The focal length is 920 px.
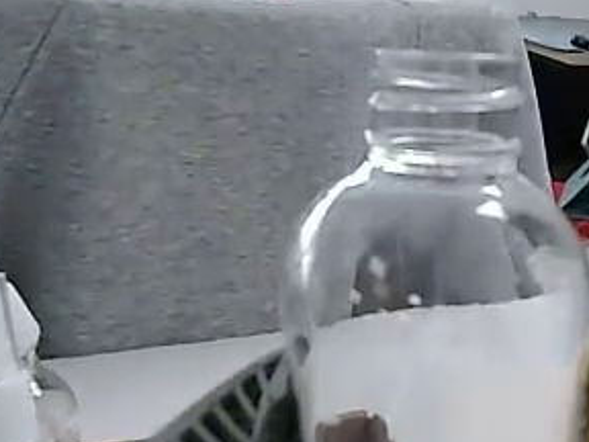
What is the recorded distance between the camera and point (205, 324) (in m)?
0.586

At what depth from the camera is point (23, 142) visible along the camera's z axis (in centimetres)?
52.6

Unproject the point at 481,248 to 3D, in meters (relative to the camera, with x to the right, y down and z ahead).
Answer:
(0.023, 0.003, 0.113)

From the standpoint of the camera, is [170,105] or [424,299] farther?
[170,105]

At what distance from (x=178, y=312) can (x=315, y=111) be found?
5.83 inches

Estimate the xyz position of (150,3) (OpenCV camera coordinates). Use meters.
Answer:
(-0.077, -0.118, 0.508)

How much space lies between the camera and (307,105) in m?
0.558

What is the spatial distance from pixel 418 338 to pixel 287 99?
1.468 ft

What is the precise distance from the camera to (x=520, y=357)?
0.115 metres

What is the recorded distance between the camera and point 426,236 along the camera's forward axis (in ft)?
0.369

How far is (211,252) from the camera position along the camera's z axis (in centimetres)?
57.3

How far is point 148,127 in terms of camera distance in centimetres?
53.5

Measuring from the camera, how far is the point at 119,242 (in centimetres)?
55.7

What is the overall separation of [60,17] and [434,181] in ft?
1.387

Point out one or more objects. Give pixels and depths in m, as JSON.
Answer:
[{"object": "uncapped bottle", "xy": [446, 258], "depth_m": 0.112}]

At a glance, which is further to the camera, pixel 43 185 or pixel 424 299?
pixel 43 185
